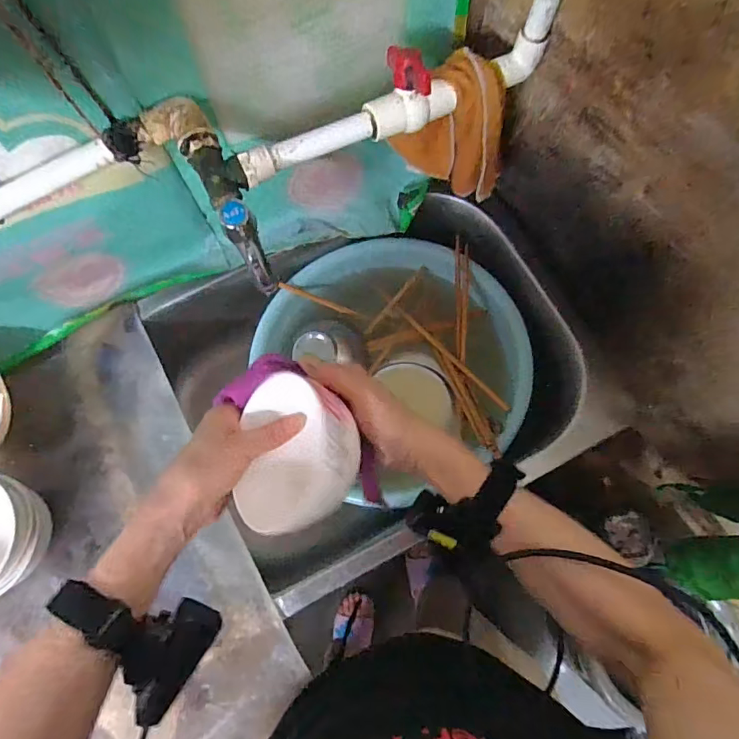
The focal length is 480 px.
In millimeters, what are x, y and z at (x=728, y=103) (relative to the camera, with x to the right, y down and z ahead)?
(262, -195, 351)

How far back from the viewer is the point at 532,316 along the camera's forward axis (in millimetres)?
582

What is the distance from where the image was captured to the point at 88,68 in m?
0.340

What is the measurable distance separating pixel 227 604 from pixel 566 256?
0.541 metres

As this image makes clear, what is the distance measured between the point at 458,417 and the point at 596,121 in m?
0.344

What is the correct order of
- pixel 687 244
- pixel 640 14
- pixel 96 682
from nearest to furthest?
pixel 96 682, pixel 640 14, pixel 687 244

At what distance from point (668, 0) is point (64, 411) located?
0.663m

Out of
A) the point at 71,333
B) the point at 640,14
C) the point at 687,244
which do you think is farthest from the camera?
the point at 71,333

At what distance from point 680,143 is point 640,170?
4.5cm

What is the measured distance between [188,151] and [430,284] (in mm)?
362

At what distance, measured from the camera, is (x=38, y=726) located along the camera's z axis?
0.924 ft

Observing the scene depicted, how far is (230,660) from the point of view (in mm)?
456

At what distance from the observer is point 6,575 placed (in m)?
0.420

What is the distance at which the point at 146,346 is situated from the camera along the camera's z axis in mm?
557

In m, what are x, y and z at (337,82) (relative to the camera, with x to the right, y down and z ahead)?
(-0.030, -0.266, 0.446)

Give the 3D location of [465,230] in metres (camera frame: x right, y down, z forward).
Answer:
(0.121, -0.174, 0.605)

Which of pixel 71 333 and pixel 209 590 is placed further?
pixel 71 333

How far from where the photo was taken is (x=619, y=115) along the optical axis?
1.395 feet

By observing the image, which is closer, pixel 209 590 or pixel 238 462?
pixel 238 462

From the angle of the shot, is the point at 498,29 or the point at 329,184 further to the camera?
the point at 329,184

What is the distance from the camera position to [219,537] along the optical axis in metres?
0.494

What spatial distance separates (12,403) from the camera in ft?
1.697

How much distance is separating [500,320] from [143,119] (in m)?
0.434
